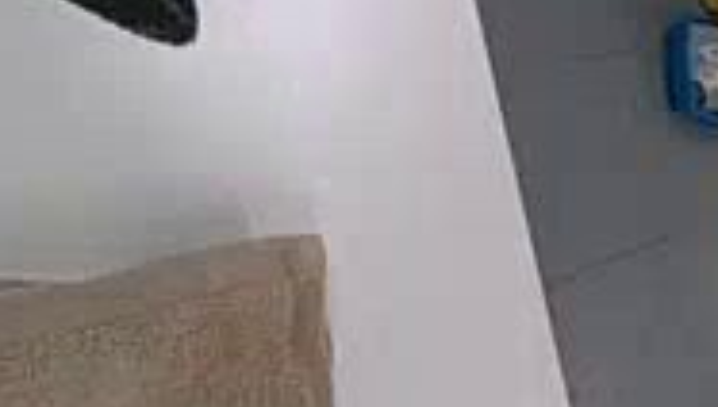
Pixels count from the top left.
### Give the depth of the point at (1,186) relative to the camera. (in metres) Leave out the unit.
0.273

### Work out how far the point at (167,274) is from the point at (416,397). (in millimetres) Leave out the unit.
115

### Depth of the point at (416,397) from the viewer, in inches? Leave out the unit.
13.2

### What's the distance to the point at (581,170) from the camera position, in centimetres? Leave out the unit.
159.4

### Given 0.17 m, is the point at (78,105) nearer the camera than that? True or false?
false

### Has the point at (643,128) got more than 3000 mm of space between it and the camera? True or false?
false

